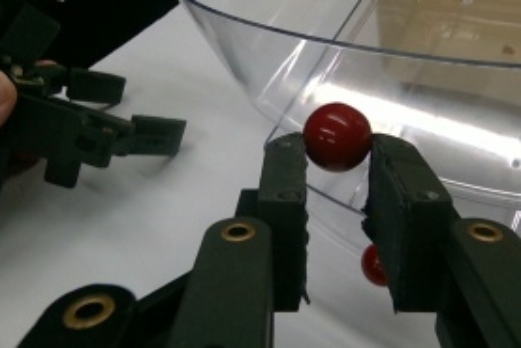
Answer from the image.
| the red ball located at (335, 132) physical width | 1.9 centimetres. |
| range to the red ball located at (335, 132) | 10.9 centimetres. |
